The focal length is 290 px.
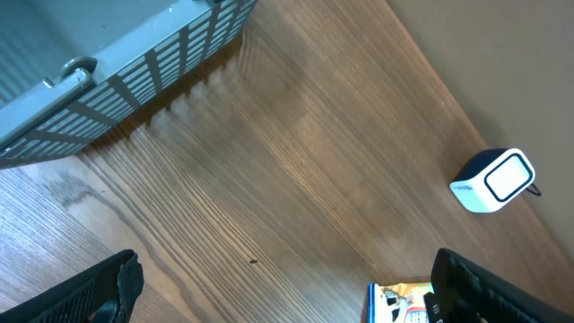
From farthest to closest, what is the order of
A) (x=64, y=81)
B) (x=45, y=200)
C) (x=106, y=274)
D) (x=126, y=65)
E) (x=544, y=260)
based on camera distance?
(x=544, y=260) > (x=45, y=200) > (x=126, y=65) > (x=64, y=81) > (x=106, y=274)

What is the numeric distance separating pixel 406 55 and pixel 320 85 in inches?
8.08

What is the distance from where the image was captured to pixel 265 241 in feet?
1.582

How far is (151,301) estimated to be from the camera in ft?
1.407

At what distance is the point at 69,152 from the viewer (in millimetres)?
371

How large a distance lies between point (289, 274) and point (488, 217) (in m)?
0.462

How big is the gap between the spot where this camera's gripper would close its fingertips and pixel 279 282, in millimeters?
426

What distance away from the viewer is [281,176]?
494 mm

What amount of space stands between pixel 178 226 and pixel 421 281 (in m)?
0.470

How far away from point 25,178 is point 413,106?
2.127 ft

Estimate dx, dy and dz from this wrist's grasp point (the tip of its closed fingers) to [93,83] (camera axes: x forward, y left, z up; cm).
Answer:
(14.1, 15.8, 9.8)

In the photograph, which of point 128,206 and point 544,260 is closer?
point 128,206

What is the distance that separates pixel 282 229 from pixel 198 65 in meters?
0.300

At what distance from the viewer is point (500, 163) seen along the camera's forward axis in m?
0.541

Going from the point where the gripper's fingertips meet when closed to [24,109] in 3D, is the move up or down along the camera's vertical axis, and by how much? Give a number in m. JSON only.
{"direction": "up", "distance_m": 0.071}

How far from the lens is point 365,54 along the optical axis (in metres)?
0.553

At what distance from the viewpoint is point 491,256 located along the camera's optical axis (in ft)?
2.058

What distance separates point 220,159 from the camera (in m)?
0.465

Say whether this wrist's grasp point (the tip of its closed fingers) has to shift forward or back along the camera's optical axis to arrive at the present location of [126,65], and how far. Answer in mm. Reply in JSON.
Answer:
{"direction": "forward", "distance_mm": 149}

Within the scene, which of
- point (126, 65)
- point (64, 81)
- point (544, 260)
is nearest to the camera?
point (64, 81)

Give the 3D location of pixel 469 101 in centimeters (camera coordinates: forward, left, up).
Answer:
(61.1, -38.5, 12.7)

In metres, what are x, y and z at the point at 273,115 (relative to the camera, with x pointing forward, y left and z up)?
(0.494, 0.023, 0.079)

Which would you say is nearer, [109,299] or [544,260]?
[109,299]

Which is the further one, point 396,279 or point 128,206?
point 396,279

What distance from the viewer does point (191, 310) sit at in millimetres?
445

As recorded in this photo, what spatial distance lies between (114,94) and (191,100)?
170 mm

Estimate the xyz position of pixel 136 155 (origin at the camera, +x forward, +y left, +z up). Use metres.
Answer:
(0.430, 0.224, 0.010)
